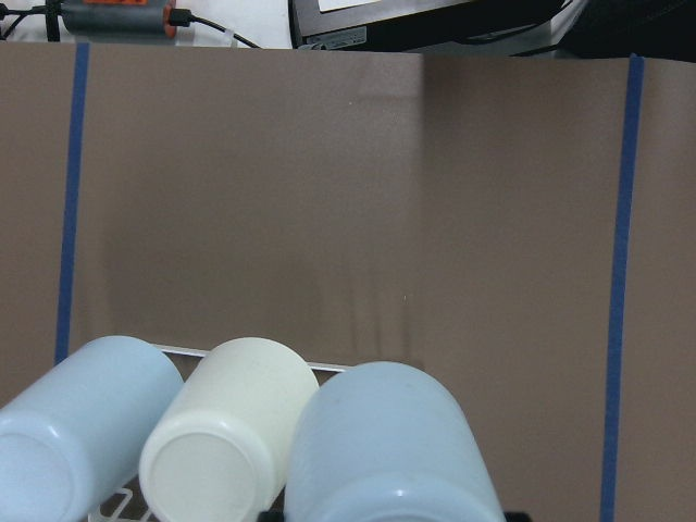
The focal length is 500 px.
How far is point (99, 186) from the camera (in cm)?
37.0
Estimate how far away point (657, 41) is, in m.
0.424
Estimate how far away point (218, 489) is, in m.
0.203
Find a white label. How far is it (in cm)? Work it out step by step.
Pixel: (349, 37)
Opposite edges: (318, 43), (365, 34)
Size in pixels = √((365 − 318)² + (43 − 34)²) = 48 px
Actual size ≈ 4.0 cm
Distance = focal length × actual size ÷ size in pixels = 500 × 4.0 ÷ 48 = 41.7 cm
